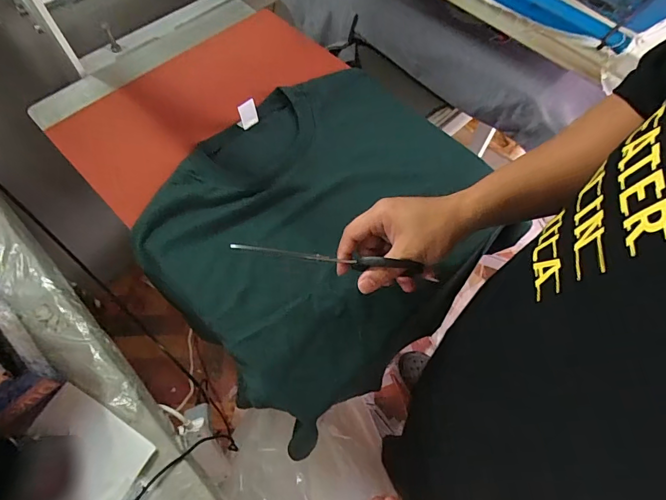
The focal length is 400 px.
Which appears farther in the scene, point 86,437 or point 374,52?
point 374,52

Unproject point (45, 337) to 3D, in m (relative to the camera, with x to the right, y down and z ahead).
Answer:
(-0.392, 0.120, 0.545)

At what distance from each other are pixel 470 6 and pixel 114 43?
2.149 ft

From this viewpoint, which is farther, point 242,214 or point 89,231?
point 89,231

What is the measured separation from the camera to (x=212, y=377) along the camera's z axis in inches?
47.47

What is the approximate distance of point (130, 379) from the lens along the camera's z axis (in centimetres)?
53.3

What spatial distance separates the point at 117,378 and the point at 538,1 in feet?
2.416

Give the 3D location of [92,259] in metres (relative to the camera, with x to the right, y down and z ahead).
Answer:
(-0.674, 0.027, 1.120)

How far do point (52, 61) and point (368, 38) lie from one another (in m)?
0.599

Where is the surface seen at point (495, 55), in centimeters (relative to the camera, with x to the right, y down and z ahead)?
(26.2, -31.5, 64.7)

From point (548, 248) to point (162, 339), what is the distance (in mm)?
1163

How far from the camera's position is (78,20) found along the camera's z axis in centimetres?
76.2

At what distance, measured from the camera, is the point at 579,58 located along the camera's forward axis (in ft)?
1.661

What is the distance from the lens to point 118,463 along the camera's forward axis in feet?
1.568

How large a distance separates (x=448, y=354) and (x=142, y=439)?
15.33 inches

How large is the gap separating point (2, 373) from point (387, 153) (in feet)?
1.693

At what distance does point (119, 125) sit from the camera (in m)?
0.545

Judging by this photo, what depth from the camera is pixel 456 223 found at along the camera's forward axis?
37.3 centimetres

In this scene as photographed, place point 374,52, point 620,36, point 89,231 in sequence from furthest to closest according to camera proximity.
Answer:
point 89,231 > point 374,52 > point 620,36

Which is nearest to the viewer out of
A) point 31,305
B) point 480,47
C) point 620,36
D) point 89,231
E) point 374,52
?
point 620,36

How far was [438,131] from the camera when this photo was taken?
56.3 cm

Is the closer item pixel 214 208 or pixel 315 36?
pixel 214 208

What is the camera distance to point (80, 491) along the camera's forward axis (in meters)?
0.471
